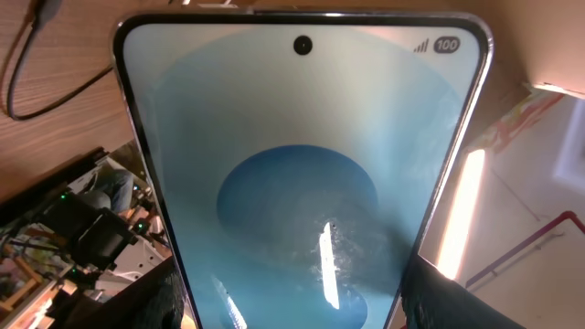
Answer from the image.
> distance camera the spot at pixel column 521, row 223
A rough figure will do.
About 2.49 m.
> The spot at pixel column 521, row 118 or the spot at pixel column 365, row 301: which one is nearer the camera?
The spot at pixel column 365, row 301.
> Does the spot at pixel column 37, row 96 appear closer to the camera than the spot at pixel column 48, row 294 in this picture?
Yes.
